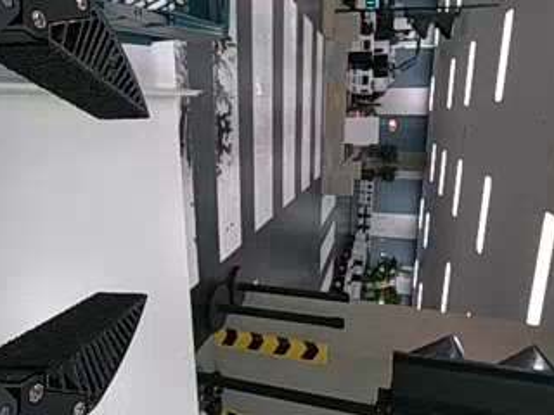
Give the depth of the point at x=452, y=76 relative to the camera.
approx. 944.7 cm
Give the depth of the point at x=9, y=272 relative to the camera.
approx. 34.9 cm
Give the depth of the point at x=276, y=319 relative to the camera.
approx. 247.6 cm
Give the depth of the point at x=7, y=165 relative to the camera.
approx. 33.9 cm
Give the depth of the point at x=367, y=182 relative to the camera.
approx. 1399.5 cm
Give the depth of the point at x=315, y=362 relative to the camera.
approx. 243.0 cm
